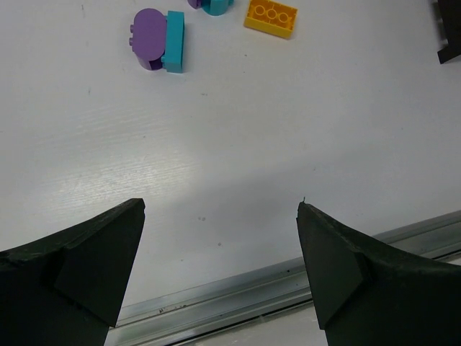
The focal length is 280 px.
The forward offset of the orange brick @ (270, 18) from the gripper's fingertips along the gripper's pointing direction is 30.2cm.
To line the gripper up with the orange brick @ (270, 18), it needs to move 5.5cm to the right.
